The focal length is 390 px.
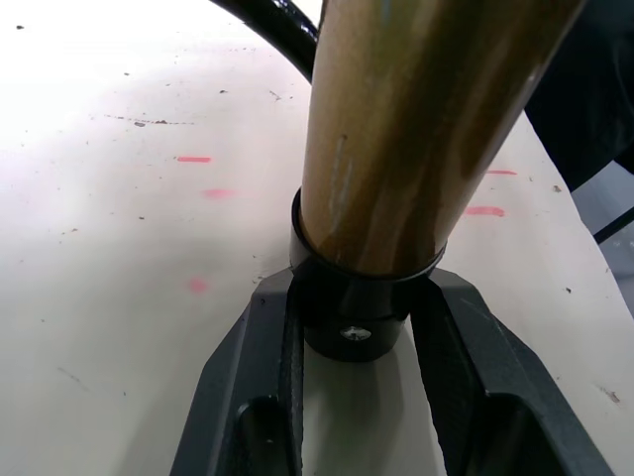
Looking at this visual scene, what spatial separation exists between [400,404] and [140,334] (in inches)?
2.53

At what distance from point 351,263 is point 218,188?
2.84 inches

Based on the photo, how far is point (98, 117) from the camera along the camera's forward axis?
0.482ft

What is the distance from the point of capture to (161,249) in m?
0.111

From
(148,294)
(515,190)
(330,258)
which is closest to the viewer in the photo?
(330,258)

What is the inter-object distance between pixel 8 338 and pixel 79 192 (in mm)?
50

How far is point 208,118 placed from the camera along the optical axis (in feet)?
0.491

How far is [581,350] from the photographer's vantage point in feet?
0.341

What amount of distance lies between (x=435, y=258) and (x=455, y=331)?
0.014 meters

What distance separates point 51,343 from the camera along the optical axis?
92mm

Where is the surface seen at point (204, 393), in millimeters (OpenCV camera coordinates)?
(-18, 25, 62)

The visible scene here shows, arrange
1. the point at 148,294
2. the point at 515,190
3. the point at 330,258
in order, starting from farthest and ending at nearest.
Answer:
the point at 515,190 → the point at 148,294 → the point at 330,258

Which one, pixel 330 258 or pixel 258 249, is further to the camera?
pixel 258 249

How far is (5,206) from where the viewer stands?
0.375 ft

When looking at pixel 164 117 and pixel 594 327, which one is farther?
pixel 164 117

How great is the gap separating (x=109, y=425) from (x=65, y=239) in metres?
0.056

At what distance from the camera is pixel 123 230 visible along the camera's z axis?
114 millimetres

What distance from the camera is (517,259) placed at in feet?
0.401

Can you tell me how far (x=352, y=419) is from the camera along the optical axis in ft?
0.290

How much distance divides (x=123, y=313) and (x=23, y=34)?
0.518ft

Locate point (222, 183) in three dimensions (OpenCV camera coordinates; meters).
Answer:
(-0.032, -0.018, 0.130)

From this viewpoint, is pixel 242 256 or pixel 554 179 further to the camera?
pixel 554 179

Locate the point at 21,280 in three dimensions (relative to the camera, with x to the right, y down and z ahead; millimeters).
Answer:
(-78, 11, 100)
